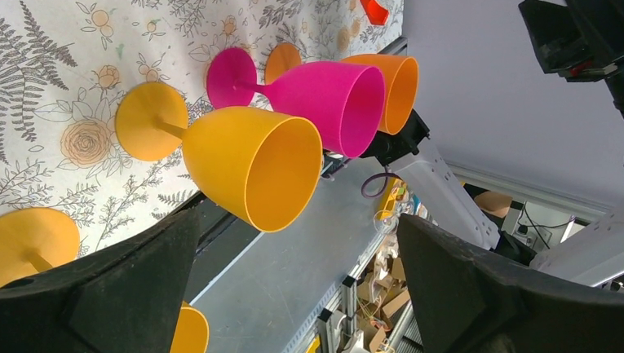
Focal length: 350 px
[request] Estimate depth: the spot at pixel (394,123). (Unit: inches) Number only.
[reply] 16.1
[request] Quick one: depth of the spot at pixel (391,278), in inches? Number only.
[reply] 139.4
[request] Given the spot at pixel (337,82) and the spot at pixel (188,115), return the one farther from the camera.
[reply] spot at pixel (188,115)
